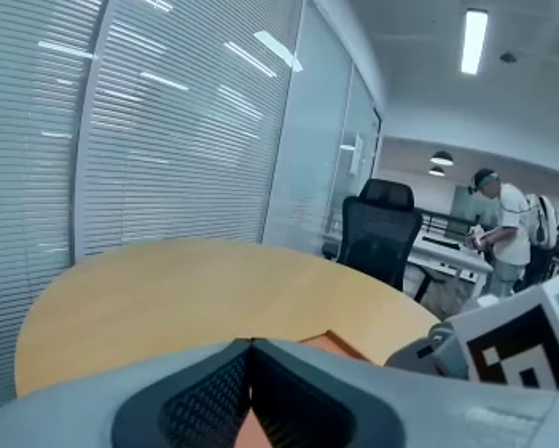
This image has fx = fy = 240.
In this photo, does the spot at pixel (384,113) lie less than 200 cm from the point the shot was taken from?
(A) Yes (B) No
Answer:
(B)
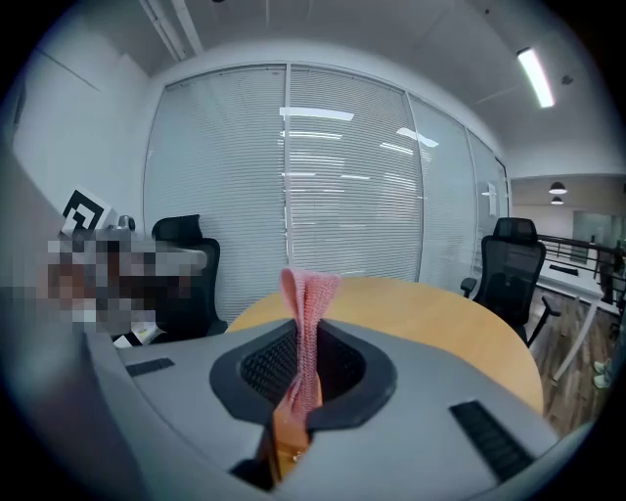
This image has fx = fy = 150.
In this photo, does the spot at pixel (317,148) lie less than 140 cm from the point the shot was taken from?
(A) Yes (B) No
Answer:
(A)
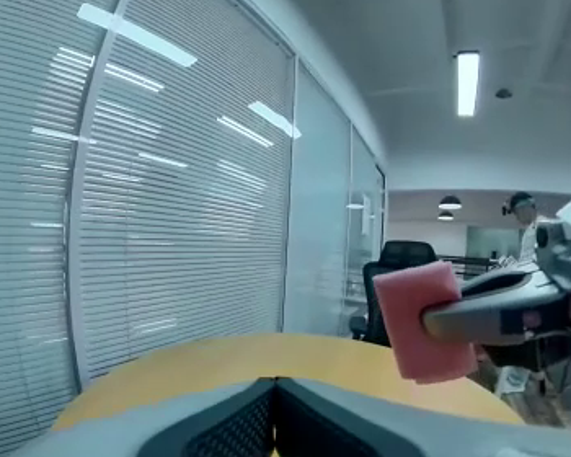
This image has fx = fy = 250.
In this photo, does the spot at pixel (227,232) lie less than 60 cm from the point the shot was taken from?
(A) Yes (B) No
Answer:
(B)
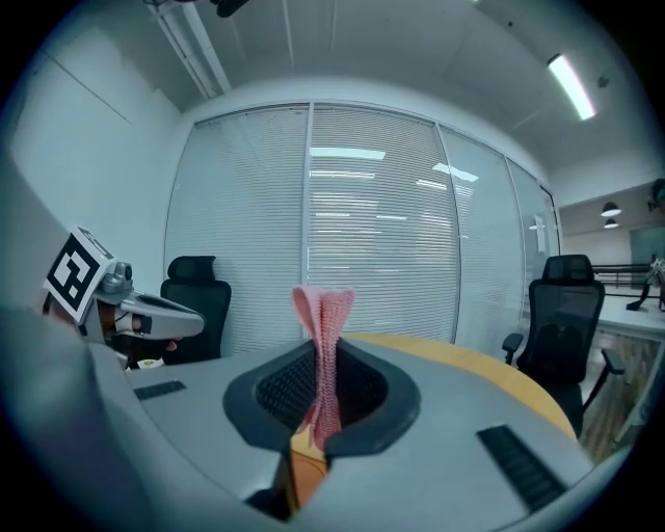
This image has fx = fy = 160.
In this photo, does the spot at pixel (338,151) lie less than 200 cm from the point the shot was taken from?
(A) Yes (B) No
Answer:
(A)
